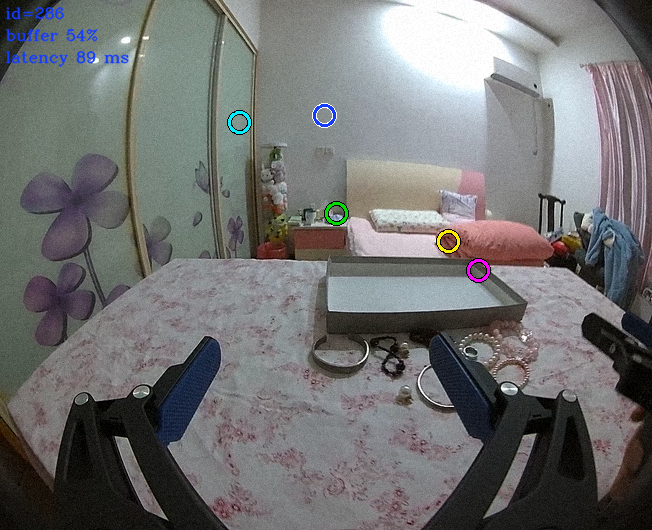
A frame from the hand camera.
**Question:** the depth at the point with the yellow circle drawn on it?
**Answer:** Around 5.1 feet

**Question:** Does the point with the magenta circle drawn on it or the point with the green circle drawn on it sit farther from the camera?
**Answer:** The point with the green circle drawn on it

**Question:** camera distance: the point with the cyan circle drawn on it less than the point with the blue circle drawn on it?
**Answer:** Yes

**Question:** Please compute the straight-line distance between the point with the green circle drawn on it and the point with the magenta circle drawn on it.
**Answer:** Around 6.6 feet

